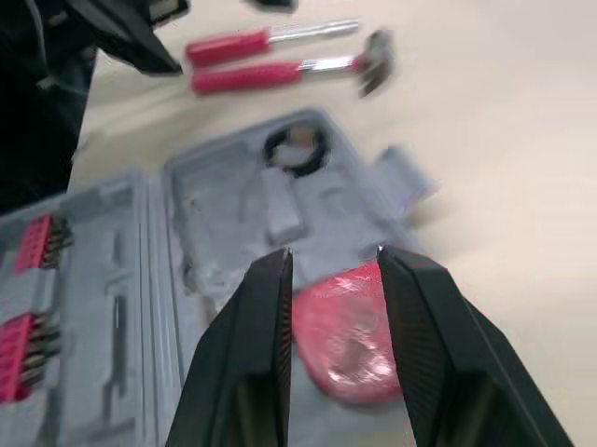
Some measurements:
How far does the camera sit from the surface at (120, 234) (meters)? About 0.232 m
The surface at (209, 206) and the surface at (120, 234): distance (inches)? About 2.3 in
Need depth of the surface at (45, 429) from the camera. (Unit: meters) About 0.155 m
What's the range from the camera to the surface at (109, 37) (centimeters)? About 17.0 cm
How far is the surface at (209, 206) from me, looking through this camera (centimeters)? About 23.2 cm
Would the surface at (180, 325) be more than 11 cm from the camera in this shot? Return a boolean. True
